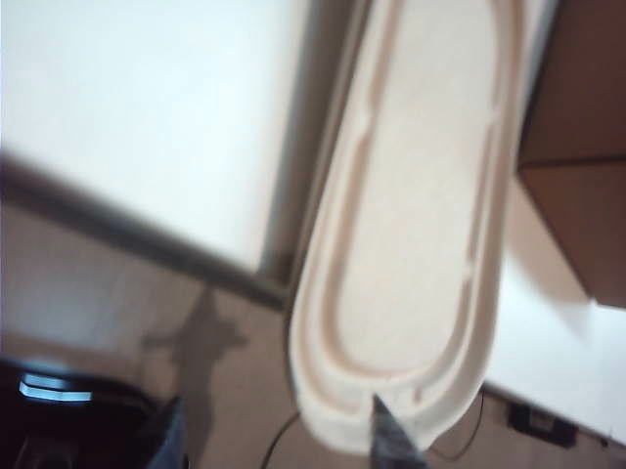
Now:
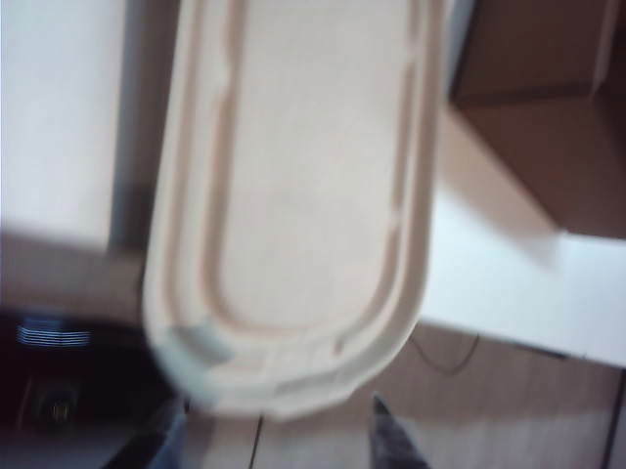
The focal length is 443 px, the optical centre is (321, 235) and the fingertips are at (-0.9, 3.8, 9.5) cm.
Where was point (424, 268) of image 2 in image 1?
[493, 322]
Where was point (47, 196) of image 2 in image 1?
[223, 221]
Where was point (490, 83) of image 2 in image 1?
[550, 151]
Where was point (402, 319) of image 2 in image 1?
[471, 374]
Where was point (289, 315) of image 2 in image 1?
[381, 357]
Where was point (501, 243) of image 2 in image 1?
[543, 308]
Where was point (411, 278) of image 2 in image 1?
[478, 333]
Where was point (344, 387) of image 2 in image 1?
[424, 437]
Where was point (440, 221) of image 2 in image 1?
[507, 277]
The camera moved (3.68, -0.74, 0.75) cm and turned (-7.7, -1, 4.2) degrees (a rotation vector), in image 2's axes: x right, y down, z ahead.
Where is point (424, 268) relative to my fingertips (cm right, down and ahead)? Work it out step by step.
Match in image 1: (493, 322)
Lens distortion: small
With the camera's turn undone = (493, 322) rotated by (7.7, 1, -4.2) degrees = (503, 249)
Parallax in x = 503 - 424 = 79 px
Pixels from centre = 503 - 321 = 182 px
Depth = (focal length * move right - pixels from centre * move ahead) / parallax = (443 * 3.68 - 182 * 0.75) / 79 = (1630.24 - 136.5) / 79 = 1493.74 / 79 = 18.9 cm
Right of the camera = (x - centre x) * depth / focal length = (424 - 321) * 18.9 / 443 = 4.4 cm
Down from the camera = (y - centre y) * depth / focal length = (268 - 235) * 18.9 / 443 = 1.4 cm
From the fingertips = (right, down, depth) - fingertips = (4.4, 1.4, 18.9) - (-0.9, 3.8, 9.5) = (5.3, -2.4, 9.4) cm
Between the fingers? no
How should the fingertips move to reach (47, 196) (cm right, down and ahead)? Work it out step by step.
Match in image 1: (223, 221)
Lens distortion: small
With the camera's turn undone = (223, 221) rotated by (7.7, 1, -4.2) degrees = (227, 168)
Parallax in x = 227 - 47 = 180 px
Pixels from centre = 227 - 321 = -94 px
Depth = (focal length * move right - pixels from centre * move ahead) / parallax = (443 * 3.68 - (-94) * 0.75) / 180 = (1630.24 - (-70.5)) / 180 = 1700.74 / 180 = 9.4 cm
Right of the camera = (x - centre x) * depth / focal length = (47 - 321) * 9.4 / 443 = -5.8 cm
Down from the camera = (y - centre y) * depth / focal length = (196 - 235) * 9.4 / 443 = -0.8 cm
From the fingertips = (right, down, depth) - fingertips = (-5.8, -0.8, 9.4) - (-0.9, 3.8, 9.5) = (-4.9, -4.6, -0.1) cm
Between the fingers? no
